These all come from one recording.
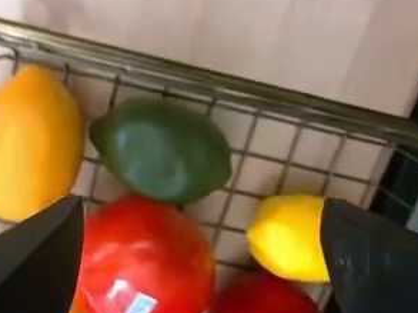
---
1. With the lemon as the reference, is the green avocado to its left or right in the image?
Left
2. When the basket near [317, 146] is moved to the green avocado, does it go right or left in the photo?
Left
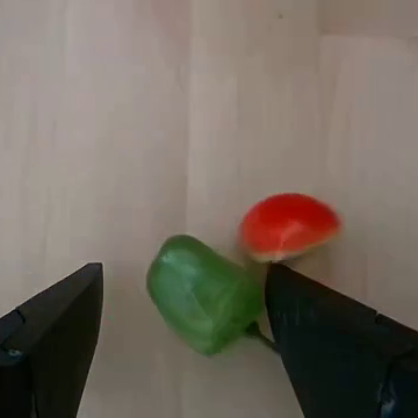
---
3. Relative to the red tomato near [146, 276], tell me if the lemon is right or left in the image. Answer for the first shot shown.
Right
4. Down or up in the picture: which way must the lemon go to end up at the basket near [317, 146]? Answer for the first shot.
Up
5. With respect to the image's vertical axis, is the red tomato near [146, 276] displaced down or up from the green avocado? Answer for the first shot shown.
Down
